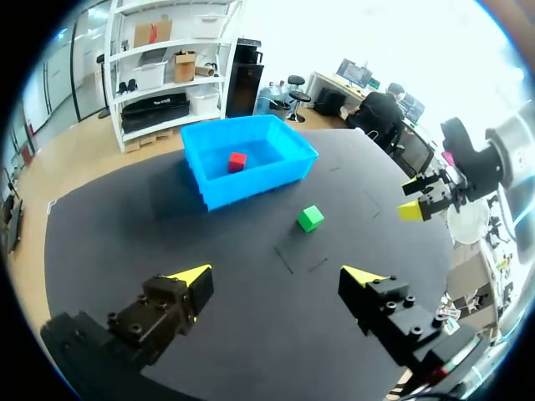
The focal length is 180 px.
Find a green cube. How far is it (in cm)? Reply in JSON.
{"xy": [311, 218], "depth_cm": 28.2}
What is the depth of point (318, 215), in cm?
29.0
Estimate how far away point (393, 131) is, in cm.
139.2
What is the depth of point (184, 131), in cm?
27.6
